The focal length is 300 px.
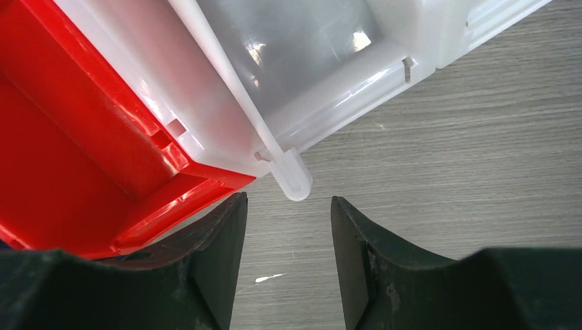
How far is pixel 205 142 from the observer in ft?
0.44

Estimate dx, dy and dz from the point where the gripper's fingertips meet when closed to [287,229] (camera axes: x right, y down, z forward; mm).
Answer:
(-1, 36, 99)

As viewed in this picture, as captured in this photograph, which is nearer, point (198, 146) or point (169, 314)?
point (169, 314)

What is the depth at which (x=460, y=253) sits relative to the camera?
0.833 ft

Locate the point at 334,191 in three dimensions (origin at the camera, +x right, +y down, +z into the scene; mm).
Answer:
(33, 20, 231)

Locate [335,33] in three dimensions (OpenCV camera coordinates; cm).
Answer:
(2.6, -8.1, 18.0)

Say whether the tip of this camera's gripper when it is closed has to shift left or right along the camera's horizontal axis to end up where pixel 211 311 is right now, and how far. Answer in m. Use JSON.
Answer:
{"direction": "left", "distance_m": 0.020}

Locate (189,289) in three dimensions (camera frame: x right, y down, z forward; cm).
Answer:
(-2.4, 2.9, 6.8)

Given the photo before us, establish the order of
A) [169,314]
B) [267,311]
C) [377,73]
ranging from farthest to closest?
[267,311]
[377,73]
[169,314]

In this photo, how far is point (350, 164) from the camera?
0.22 meters

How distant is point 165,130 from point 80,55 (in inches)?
1.68

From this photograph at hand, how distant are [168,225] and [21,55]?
0.478 ft

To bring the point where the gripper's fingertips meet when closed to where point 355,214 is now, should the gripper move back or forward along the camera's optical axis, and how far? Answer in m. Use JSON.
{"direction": "back", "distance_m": 0.040}

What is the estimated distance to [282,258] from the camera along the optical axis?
26.2cm

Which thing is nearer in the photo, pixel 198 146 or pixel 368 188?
pixel 198 146

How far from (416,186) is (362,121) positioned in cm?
7.0

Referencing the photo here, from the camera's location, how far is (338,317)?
29.4cm

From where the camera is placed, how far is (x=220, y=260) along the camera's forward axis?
0.10 metres

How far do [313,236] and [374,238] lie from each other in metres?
0.17

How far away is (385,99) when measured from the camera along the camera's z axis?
16.4cm

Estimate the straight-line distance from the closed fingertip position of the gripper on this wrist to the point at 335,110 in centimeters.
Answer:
5.5

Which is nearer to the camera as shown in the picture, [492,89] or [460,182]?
[492,89]

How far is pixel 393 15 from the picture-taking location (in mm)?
137

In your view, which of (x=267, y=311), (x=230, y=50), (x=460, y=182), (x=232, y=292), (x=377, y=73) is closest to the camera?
(x=232, y=292)

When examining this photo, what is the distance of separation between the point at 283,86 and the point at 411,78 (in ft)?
0.26

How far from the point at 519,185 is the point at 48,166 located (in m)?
0.34

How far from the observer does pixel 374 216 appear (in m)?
0.24
